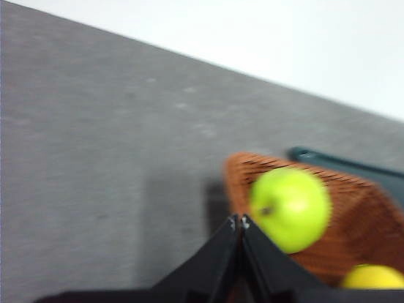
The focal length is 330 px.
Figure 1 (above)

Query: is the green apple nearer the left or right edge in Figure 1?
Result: Right
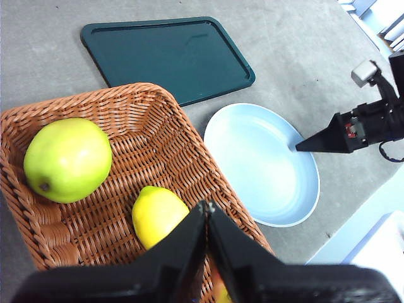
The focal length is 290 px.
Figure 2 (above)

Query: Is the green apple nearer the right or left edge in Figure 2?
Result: Left
